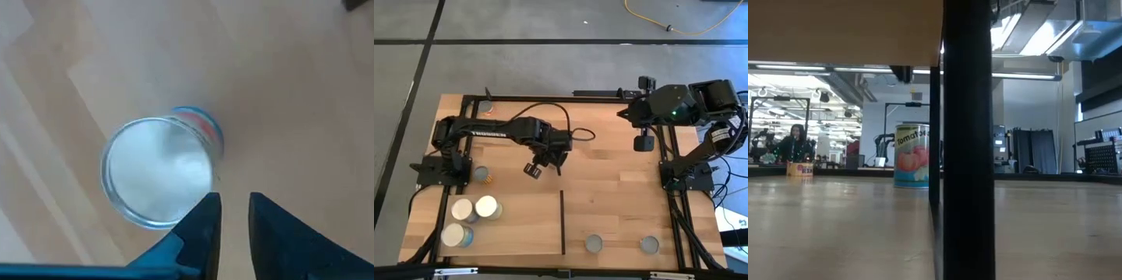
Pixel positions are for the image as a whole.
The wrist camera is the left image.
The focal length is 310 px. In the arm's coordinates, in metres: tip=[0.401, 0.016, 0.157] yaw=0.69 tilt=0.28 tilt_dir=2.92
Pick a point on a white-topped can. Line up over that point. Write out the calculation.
White-topped can: pixel (158, 172)
Where the gripper would land: (249, 148)
Error right in the picture ~ -0.049 m
Error up in the picture ~ -0.003 m
Picture right, in the arm's axes = (cos(yaw), sin(yaw)) = (cos(0.69), sin(0.69)) = (0.771, 0.637)
Picture up, in the arm's axes = (-sin(yaw), cos(yaw)) = (-0.637, 0.771)
Move = error right * picture right + error up * picture up = -0.049 * (0.771, 0.637) + (-0.003) * (-0.637, 0.771) = (-0.036, -0.034) m
New position = tip + move = (0.401, 0.016) + (-0.036, -0.034) = (0.365, -0.018) m
Length of the move = sqrt((-0.036)**2 + (-0.034)**2) = 0.050 m
Lined up before the move (within 0.02 m)? 0.050 >= 0.02, so no
